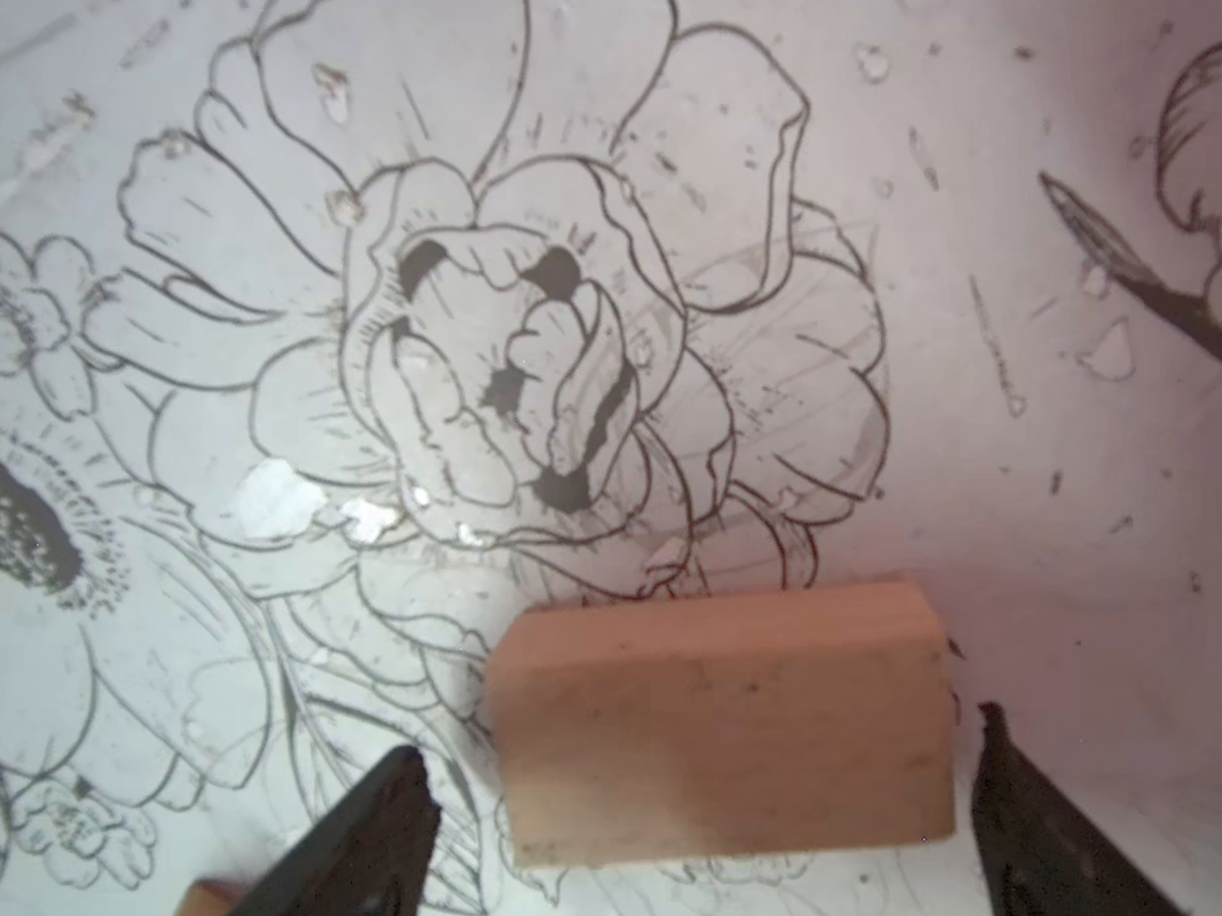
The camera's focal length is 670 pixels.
1. Need the pale wooden block at pixel column 717, row 724's length. A rough figure will do. Answer in a sentence.
End to end, the pale wooden block at pixel column 717, row 724 spans about 6 cm.
2. How far into the scene is the pale wooden block at pixel column 717, row 724, counting from the camera? A rough figure will do. Answer in a sentence.
The camera is separated from the pale wooden block at pixel column 717, row 724 by 9 cm.
